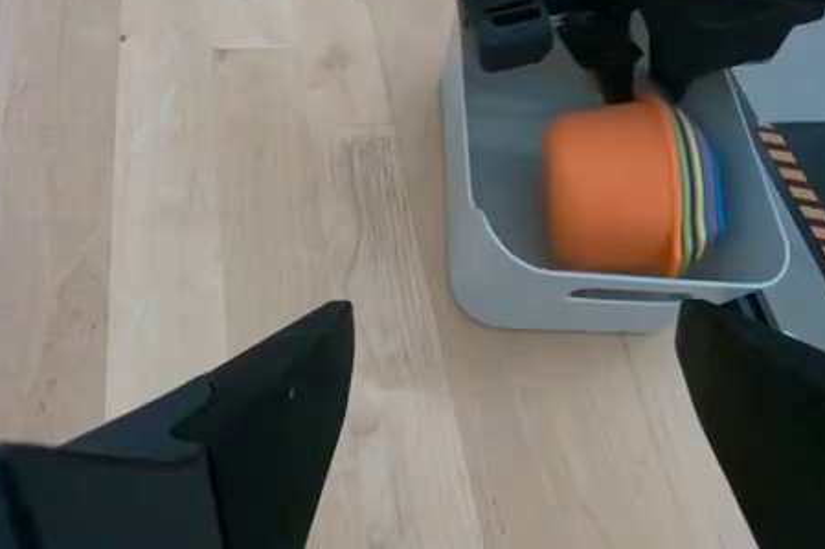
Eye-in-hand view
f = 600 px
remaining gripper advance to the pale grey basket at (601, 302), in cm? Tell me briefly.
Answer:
13.6 cm or so.
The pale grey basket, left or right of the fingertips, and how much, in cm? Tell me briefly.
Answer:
Roughly 5.3 cm right for the pale grey basket.
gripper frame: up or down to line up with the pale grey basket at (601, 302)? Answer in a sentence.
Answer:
The gripper should go down.
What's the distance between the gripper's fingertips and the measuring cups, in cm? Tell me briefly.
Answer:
About 16.2 cm from the measuring cups.
